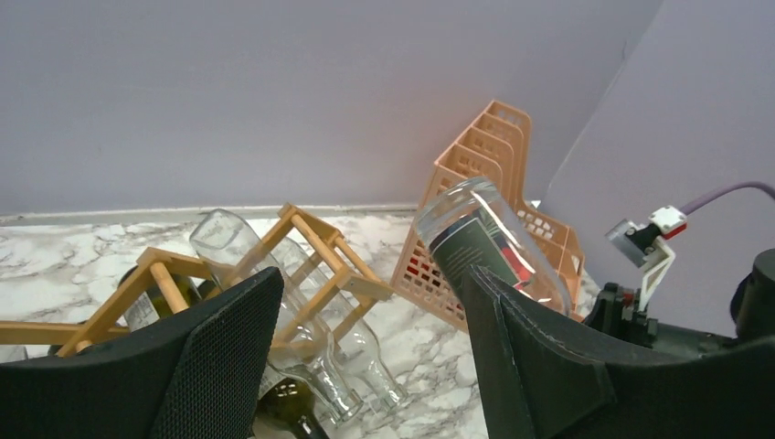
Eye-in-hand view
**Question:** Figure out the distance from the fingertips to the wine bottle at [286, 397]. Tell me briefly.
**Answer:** 35.7 cm in a straight line.

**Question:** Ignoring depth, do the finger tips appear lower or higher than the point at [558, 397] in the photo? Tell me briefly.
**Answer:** The finger tips are higher in the photo.

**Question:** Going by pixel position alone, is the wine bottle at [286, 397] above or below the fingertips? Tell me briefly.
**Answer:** The wine bottle at [286, 397] appears below the fingertips in the photo.

